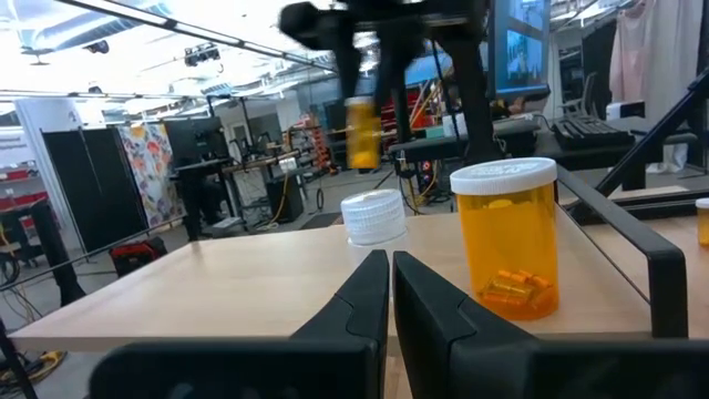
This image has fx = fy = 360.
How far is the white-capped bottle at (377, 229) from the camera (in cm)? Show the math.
True span ≈ 3.1 cm
Edges: (348, 234), (406, 225)
Apparent span = sqrt((406 - 348)^2 + (234 - 225)^2) = 59 px
Depth = focal length * true span / apparent span = 360 * 3.1 / 59 = 18.9 cm
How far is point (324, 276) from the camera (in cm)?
25.0
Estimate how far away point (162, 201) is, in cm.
431.1
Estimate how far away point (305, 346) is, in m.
0.034
